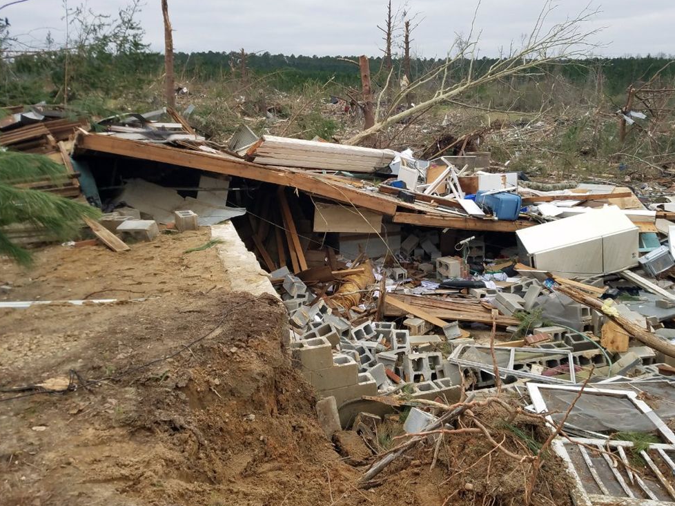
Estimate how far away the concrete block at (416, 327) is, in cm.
732.8
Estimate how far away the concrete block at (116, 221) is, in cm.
655.5
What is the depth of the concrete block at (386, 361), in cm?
637.9
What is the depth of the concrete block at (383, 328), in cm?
706.6
